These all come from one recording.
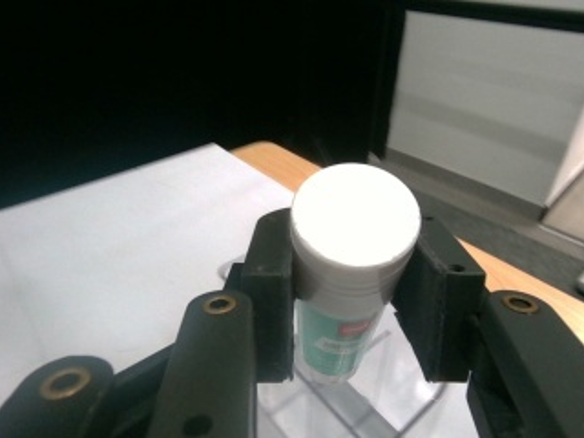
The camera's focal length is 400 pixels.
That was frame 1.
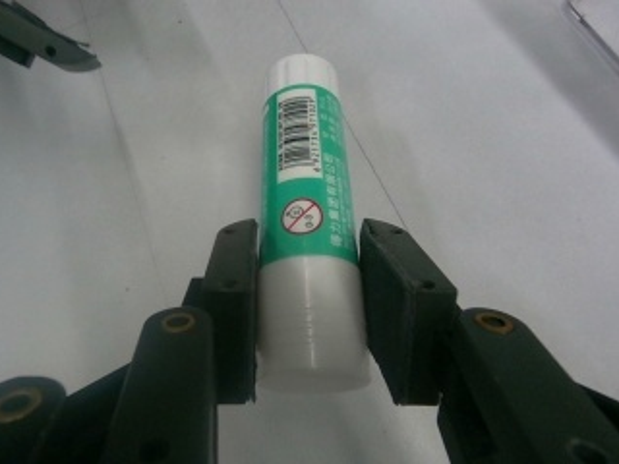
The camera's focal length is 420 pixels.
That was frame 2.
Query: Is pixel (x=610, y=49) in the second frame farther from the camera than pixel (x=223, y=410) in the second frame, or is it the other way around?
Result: pixel (x=610, y=49) in the second frame
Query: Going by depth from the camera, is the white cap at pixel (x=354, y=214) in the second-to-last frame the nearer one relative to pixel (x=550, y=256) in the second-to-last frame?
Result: yes
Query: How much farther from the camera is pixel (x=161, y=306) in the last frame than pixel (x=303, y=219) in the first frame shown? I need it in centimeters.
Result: 6.8
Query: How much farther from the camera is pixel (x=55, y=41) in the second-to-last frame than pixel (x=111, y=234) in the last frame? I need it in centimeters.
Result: 59.6
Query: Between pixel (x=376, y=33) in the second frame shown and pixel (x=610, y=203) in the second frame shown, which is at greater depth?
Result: pixel (x=376, y=33) in the second frame shown
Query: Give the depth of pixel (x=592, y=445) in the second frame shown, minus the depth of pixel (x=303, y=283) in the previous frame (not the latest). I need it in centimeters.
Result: -4.1
